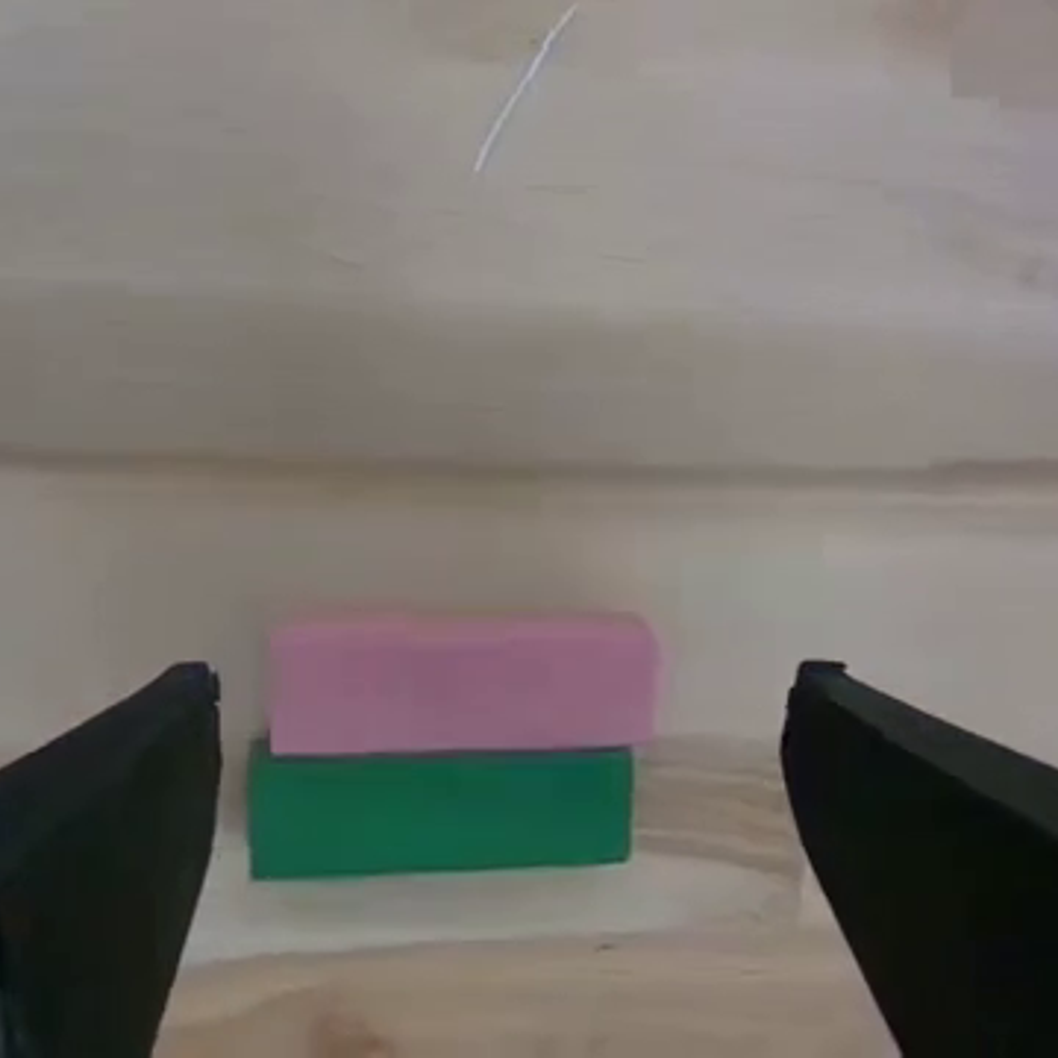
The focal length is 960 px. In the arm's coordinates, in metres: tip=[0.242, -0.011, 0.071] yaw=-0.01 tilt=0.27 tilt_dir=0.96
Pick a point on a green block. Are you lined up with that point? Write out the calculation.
Green block: at (436, 815)
Going straight down, the gripper lands at: (409, 581)
Error right in the image ≈ 0.003 m
Error up in the image ≈ -0.043 m
Image right, in the arm's axes = (cos(yaw), sin(yaw)) = (cos(-0.01), sin(-0.01)) = (1.000, -0.010)
Image up, in the arm's axes = (-sin(yaw), cos(yaw)) = (0.010, 1.000)
Move = error right · image right + error up · image up = 0.003 · (1.000, -0.010) + (-0.043) · (0.010, 1.000) = (0.003, -0.043) m
Target = tip + move = (0.242, -0.011) + (0.003, -0.043) = (0.245, -0.054) m
Distance to move = √(0.003² + (-0.043)²) = 0.043 m
Lined up (within 0.02 m)? 0.043 ≥ 0.02, so no
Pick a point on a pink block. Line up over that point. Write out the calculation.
Pink block: at (459, 683)
Going straight down, the gripper lands at: (409, 581)
Error right in the image ≈ 0.010 m
Error up in the image ≈ -0.020 m
Image right, in the arm's axes = (cos(yaw), sin(yaw)) = (cos(-0.01), sin(-0.01)) = (1.000, -0.010)
Image up, in the arm's axes = (-sin(yaw), cos(yaw)) = (0.010, 1.000)
Move = error right · image right + error up · image up = 0.010 · (1.000, -0.010) + (-0.020) · (0.010, 1.000) = (0.010, -0.020) m
Target = tip + move = (0.242, -0.011) + (0.010, -0.020) = (0.252, -0.031) m
Distance to move = √(0.010² + (-0.020)²) = 0.022 m
Lined up already (within 0.02 m)? 0.022 ≥ 0.02, so no
